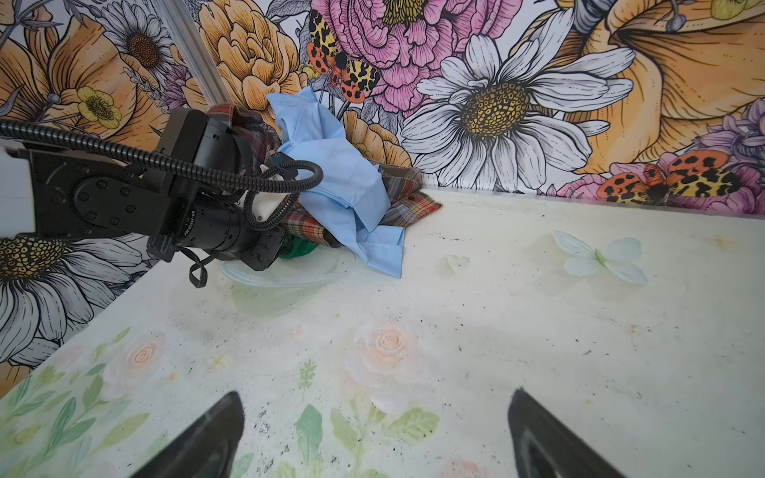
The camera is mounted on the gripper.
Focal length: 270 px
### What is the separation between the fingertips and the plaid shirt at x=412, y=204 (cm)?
approx. 43.8 centimetres

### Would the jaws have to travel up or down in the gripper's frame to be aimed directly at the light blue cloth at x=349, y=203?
down

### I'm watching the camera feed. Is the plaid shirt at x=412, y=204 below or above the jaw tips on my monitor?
above

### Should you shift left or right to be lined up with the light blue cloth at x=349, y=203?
left

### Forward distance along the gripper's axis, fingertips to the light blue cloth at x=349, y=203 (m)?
approx. 0.357 metres

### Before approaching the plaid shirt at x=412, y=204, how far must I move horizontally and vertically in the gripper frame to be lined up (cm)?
7.7 centimetres to the right, 6.6 centimetres down

